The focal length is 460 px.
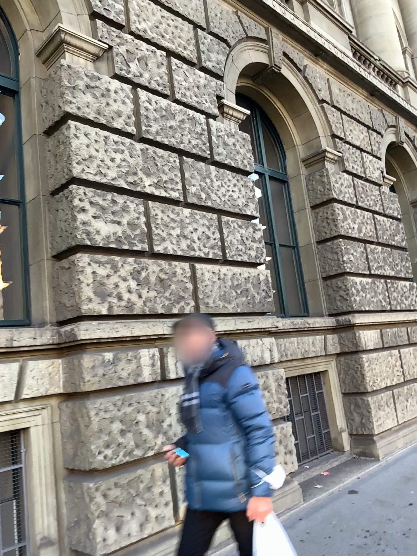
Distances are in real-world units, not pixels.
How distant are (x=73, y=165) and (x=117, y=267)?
0.82 metres

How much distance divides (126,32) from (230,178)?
5.39ft

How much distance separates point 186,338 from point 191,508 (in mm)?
821

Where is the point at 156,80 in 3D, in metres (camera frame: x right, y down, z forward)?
(-0.47, -1.75, 4.22)

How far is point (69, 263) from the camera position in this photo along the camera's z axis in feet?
11.0

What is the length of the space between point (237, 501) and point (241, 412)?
0.41 metres

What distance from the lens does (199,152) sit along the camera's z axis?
175 inches

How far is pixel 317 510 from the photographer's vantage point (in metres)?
4.22

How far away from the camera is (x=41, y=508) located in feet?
10.1

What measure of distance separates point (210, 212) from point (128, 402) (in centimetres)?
195

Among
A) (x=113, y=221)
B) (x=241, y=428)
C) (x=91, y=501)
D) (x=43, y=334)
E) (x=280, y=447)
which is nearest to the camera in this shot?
(x=241, y=428)

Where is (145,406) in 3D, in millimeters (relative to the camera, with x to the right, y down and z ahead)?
(-445, 963, 3311)

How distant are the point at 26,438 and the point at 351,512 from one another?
9.34 feet

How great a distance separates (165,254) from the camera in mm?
3830

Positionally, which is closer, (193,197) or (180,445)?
(180,445)

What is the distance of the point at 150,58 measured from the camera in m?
4.22

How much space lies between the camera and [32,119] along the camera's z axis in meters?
3.72

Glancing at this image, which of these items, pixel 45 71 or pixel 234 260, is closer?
pixel 45 71

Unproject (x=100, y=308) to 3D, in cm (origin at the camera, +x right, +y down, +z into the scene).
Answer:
(-76, 26, 327)

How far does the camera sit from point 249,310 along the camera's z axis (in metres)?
4.49

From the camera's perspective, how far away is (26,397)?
123 inches

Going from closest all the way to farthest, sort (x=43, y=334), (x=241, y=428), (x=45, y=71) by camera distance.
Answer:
(x=241, y=428), (x=43, y=334), (x=45, y=71)
